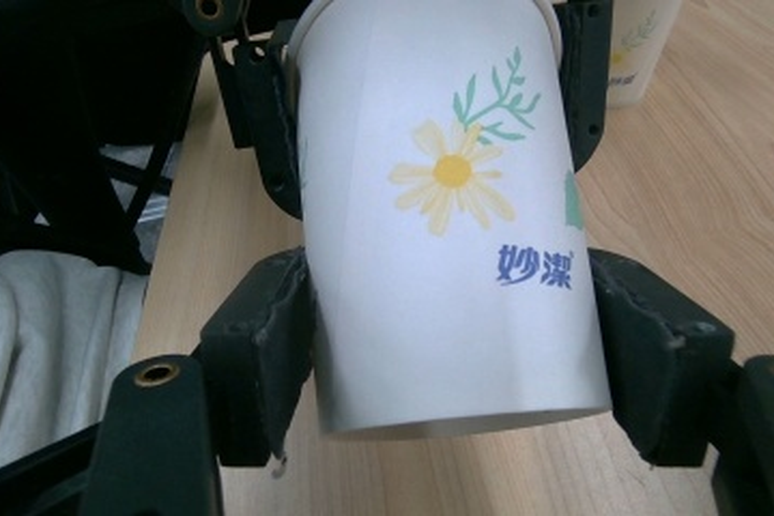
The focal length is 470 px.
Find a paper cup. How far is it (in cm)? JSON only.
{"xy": [459, 347], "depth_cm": 7.0}
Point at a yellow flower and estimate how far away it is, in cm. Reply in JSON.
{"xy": [448, 183], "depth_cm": 7.6}
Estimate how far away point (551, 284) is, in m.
0.075
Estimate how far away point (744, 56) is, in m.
0.304
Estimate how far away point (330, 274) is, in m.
0.082
